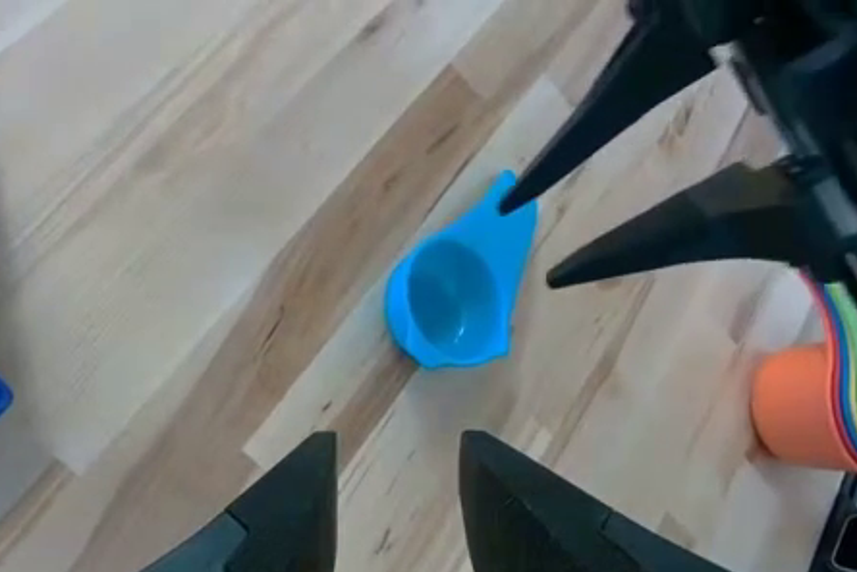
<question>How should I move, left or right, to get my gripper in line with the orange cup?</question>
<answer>The side of the gripper that the orange cup is on is the right.</answer>
